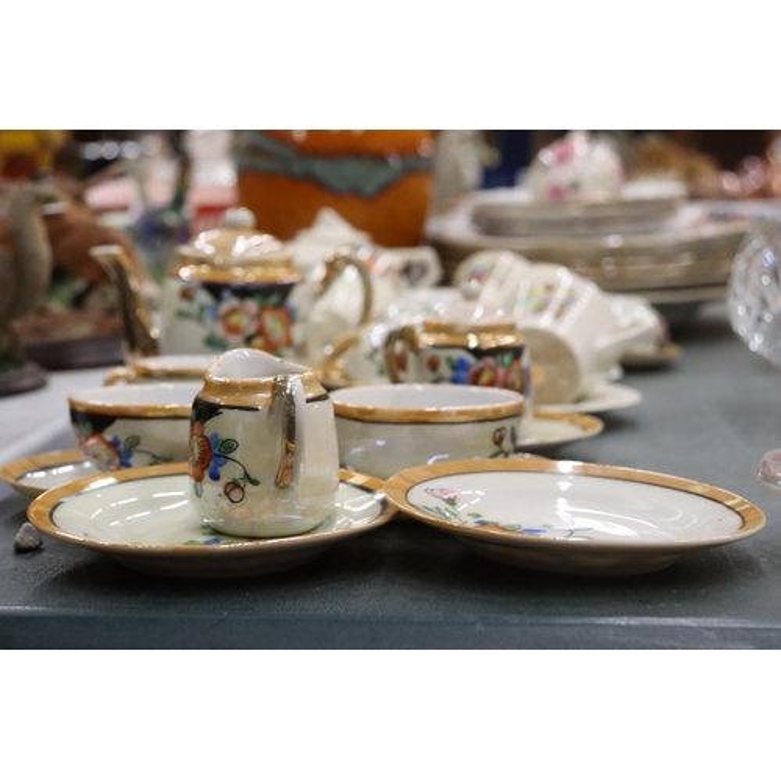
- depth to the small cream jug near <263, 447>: 77 cm
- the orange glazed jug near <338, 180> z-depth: 149 cm
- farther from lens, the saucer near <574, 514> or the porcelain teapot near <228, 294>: The porcelain teapot
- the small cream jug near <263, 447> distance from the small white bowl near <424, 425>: 11 cm
